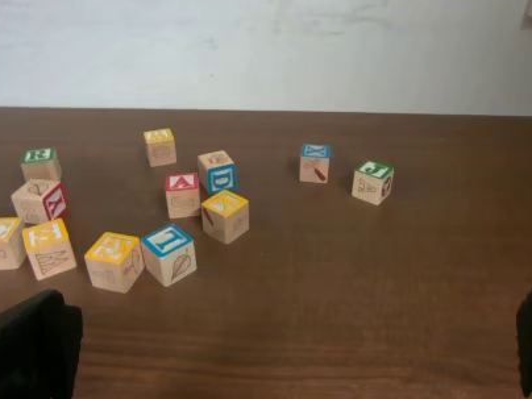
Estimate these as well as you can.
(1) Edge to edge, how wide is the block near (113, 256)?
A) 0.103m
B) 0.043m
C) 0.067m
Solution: B) 0.043m
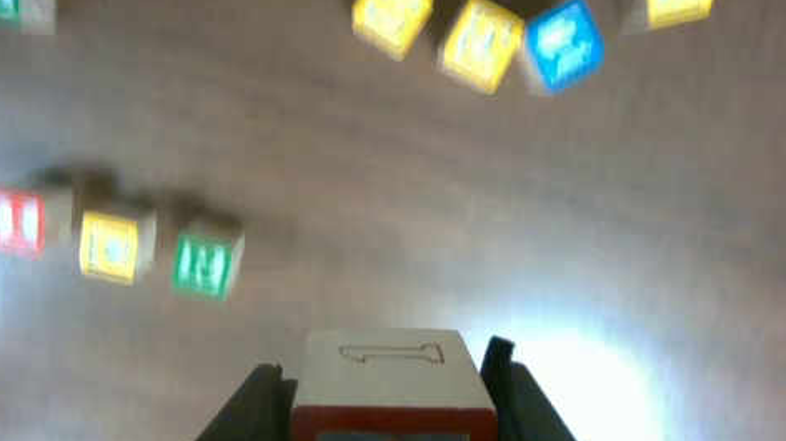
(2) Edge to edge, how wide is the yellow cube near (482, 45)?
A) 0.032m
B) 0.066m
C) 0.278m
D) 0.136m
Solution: A) 0.032m
